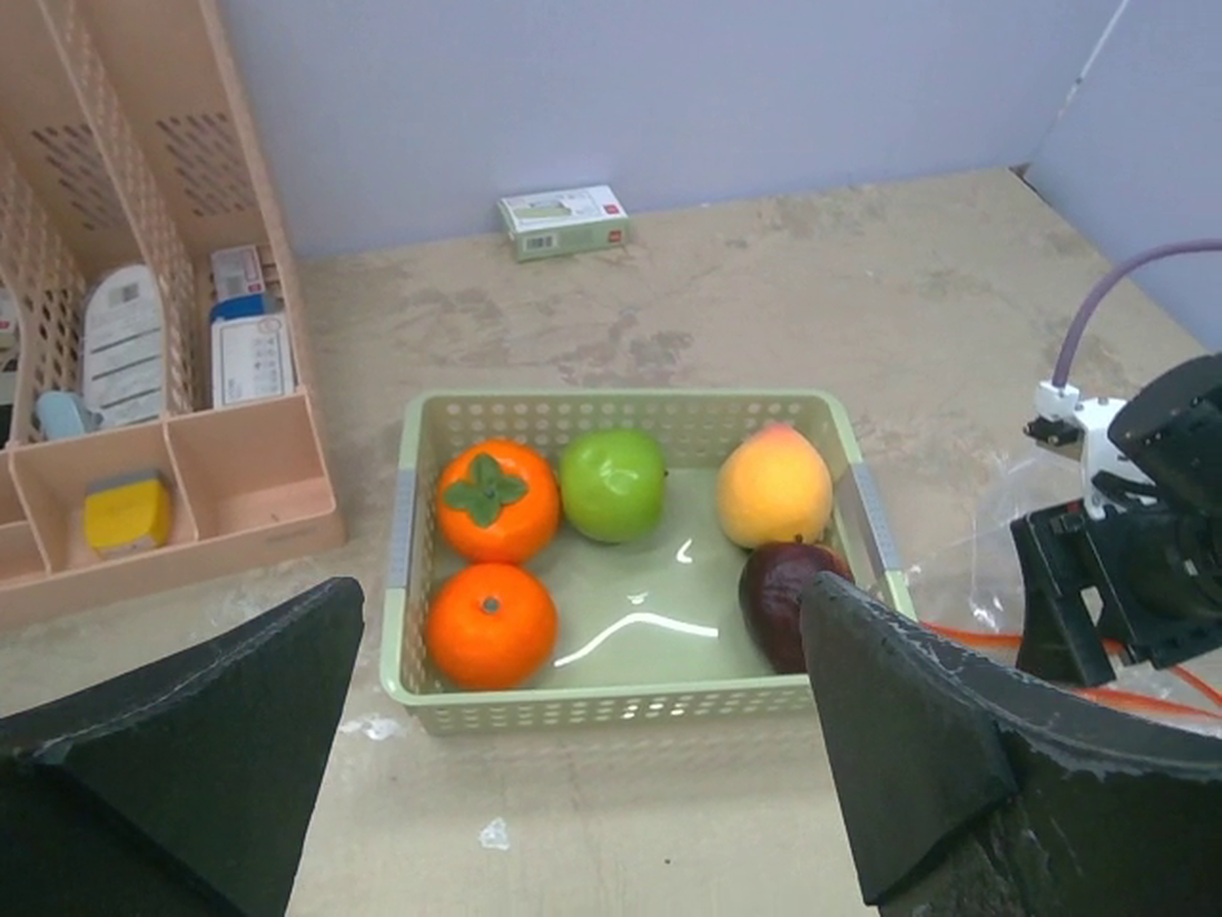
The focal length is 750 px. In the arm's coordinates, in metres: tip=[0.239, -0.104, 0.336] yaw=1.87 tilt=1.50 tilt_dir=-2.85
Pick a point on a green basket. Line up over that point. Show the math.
Green basket: at (655, 648)
Going straight down, the gripper lands at: (543, 878)
Error right in the image: about 0.066 m
Error up in the image: about 0.131 m
Image right, in the arm's axes = (cos(yaw), sin(yaw)) = (cos(1.87), sin(1.87)) = (-0.295, 0.956)
Image up, in the arm's axes = (-sin(yaw), cos(yaw)) = (-0.956, -0.295)
Move = error right * image right + error up * image up = 0.066 * (-0.295, 0.956) + 0.131 * (-0.956, -0.295) = (-0.145, 0.024) m
Target = tip + move = (0.239, -0.104) + (-0.145, 0.024) = (0.094, -0.080) m
Distance to move = sqrt((-0.145)^2 + 0.024^2) = 0.147 m
Lined up before the move (within 0.02 m)? 0.147 >= 0.02, so no
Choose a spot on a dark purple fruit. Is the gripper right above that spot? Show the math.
Dark purple fruit: at (783, 568)
Going straight down, the gripper lands at: (543, 878)
Error right in the image: about 0.135 m
Error up in the image: about 0.155 m
Image right, in the arm's axes = (cos(yaw), sin(yaw)) = (cos(1.87), sin(1.87)) = (-0.295, 0.956)
Image up, in the arm's axes = (-sin(yaw), cos(yaw)) = (-0.956, -0.295)
Move = error right * image right + error up * image up = 0.135 * (-0.295, 0.956) + 0.155 * (-0.956, -0.295) = (-0.188, 0.083) m
Target = tip + move = (0.239, -0.104) + (-0.188, 0.083) = (0.051, -0.021) m
Distance to move = sqrt((-0.188)^2 + 0.083^2) = 0.206 m
Lined up (within 0.02 m)? 0.206 >= 0.02, so no
